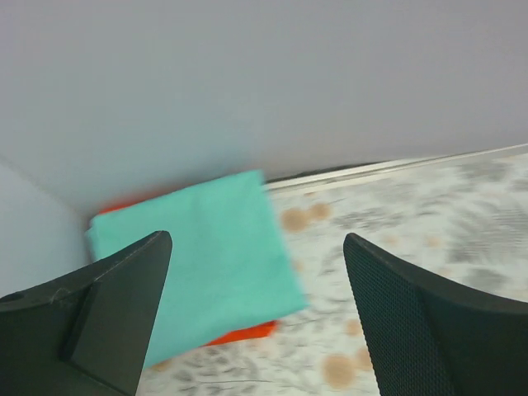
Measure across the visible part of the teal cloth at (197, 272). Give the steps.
Actual size ≈ 20.6 cm
Endpoints: (170, 193), (219, 335)
Size in the image = √((219 − 170)² + (335 − 193)²) = 150 px
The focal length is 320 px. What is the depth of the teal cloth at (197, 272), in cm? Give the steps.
Depth = focal length × actual size / size in the image = 320 × 20.6 / 150 = 43.9 cm
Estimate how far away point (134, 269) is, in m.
0.109
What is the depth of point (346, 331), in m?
0.405
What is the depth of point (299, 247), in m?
0.456
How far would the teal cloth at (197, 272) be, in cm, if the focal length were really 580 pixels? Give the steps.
Depth = focal length × actual size / size in the image = 580 × 20.6 / 150 = 79.7 cm
